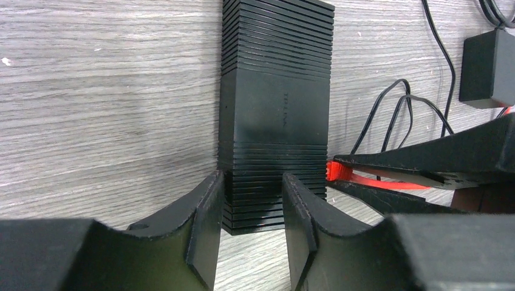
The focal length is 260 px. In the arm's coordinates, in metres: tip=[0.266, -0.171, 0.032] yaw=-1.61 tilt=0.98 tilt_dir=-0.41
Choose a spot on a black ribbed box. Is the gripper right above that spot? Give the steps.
Black ribbed box: pixel (276, 31)
Spot straight below the gripper: (253, 178)
Gap right in the picture ≈ 0.010 m
Gap up in the picture ≈ 0.083 m
Picture right, in the arm's axes = (cos(yaw), sin(yaw)) = (cos(-1.61), sin(-1.61)) = (-0.039, -0.999)
Picture up, in the arm's axes = (-sin(yaw), cos(yaw)) = (0.999, -0.039)
Move = gap right · picture right + gap up · picture up = 0.010 · (-0.039, -0.999) + 0.083 · (0.999, -0.039) = (0.083, -0.013) m
Target = tip + move = (0.266, -0.171) + (0.083, -0.013) = (0.349, -0.184) m
Length of the move = √(0.083² + (-0.013)²) = 0.084 m
Lined up (within 0.02 m)? 0.084 ≥ 0.02, so no
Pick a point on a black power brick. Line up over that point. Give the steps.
Black power brick: pixel (487, 88)
Spot straight below the gripper: (253, 178)
Gap right in the picture ≈ 0.256 m
Gap up in the picture ≈ 0.078 m
Picture right, in the arm's axes = (cos(yaw), sin(yaw)) = (cos(-1.61), sin(-1.61)) = (-0.039, -0.999)
Picture up, in the arm's axes = (-sin(yaw), cos(yaw)) = (0.999, -0.039)
Move = gap right · picture right + gap up · picture up = 0.256 · (-0.039, -0.999) + 0.078 · (0.999, -0.039) = (0.068, -0.259) m
Target = tip + move = (0.266, -0.171) + (0.068, -0.259) = (0.334, -0.430) m
Length of the move = √(0.068² + (-0.259)²) = 0.268 m
Lined up to begin with (within 0.02 m)? 0.268 ≥ 0.02, so no
